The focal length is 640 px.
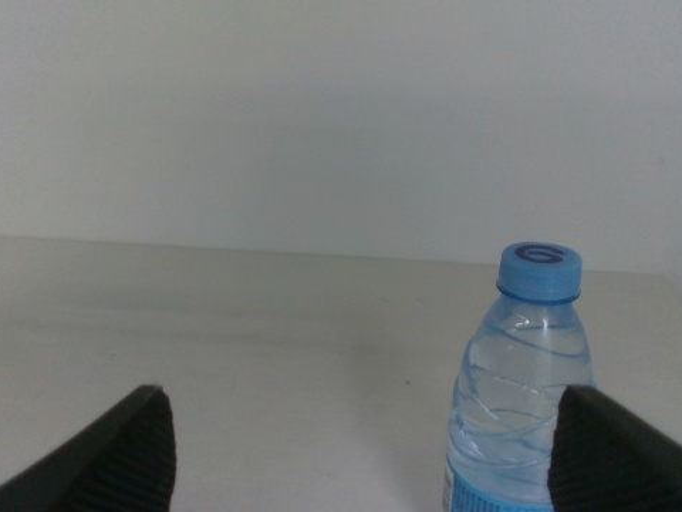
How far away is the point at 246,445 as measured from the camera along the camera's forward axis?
0.393 m

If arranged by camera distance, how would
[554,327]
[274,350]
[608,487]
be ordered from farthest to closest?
[274,350] → [554,327] → [608,487]

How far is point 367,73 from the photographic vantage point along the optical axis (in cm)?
58.5

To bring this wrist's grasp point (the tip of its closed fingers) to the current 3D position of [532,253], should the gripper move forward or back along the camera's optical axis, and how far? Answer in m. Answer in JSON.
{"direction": "forward", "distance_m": 0.131}

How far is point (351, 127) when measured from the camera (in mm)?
608

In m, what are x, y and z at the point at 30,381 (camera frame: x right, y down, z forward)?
(-0.223, 0.090, 0.458)

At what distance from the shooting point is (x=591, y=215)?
615 millimetres

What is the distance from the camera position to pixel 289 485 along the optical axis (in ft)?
1.186

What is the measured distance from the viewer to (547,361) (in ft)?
0.814

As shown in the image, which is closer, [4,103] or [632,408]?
[632,408]

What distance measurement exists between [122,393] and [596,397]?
39.5 cm

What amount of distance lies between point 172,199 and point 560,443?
598 millimetres

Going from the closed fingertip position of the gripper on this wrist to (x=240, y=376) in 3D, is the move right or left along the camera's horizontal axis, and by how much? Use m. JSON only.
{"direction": "left", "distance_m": 0.077}

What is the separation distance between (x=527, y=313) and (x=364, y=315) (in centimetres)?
31.4

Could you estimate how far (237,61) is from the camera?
595mm

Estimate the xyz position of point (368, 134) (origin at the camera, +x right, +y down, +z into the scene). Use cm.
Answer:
(2.6, -11.5, 60.9)

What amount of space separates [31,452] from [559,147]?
1.604 ft

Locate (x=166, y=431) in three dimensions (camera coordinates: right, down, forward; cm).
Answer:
(-3.1, 3.1, 11.3)

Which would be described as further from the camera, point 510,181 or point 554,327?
point 510,181

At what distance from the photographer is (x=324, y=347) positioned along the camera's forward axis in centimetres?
50.3

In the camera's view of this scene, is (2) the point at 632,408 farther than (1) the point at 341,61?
No

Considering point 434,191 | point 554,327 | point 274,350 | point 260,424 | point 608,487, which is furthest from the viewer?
point 434,191

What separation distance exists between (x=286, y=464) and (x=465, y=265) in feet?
1.106

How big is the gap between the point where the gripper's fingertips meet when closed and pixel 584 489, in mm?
38

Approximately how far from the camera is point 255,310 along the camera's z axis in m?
0.559

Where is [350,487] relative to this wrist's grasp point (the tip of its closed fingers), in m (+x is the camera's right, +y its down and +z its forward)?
(0.001, 0.097, 0.242)

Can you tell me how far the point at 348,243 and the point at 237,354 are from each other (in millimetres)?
209
